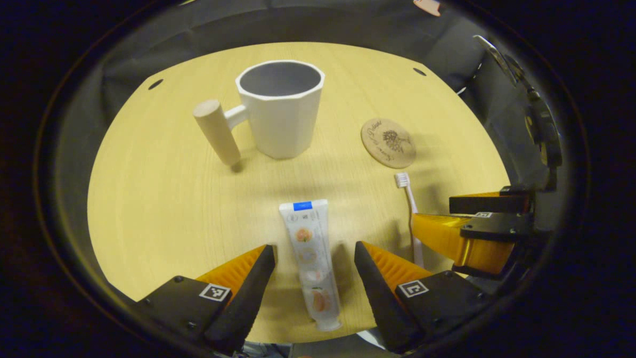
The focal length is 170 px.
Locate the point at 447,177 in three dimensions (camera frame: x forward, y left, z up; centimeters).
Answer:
(21.2, -20.5, 0.3)

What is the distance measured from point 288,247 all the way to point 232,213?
0.071 m

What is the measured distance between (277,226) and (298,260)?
1.72 inches

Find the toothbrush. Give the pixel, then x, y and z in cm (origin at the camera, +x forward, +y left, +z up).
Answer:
(409, 195), at (18.5, -11.1, -2.2)

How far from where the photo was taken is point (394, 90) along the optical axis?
28.6 centimetres

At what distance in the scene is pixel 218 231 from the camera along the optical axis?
0.151 m

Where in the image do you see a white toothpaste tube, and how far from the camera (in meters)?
(310, 260), 0.143 meters

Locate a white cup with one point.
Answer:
[281,107]

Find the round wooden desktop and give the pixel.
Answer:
(157,196)

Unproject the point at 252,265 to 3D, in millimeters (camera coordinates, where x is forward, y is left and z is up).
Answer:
(104, 47, -73)

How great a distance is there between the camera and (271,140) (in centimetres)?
15.4

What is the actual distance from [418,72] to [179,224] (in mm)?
747

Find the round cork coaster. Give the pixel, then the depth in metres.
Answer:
(388, 142), 0.212 metres

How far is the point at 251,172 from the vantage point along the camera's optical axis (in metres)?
0.181

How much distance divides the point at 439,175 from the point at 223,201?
29.1cm

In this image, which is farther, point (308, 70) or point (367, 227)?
point (367, 227)

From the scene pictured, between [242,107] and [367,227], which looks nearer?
[242,107]

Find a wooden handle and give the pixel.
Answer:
[217,132]

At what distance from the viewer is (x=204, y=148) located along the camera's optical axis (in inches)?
7.33

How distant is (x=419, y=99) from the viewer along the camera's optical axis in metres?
0.289

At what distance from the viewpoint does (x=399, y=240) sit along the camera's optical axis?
6.56 inches

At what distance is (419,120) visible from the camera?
254 mm

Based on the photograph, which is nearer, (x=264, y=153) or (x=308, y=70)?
(x=308, y=70)
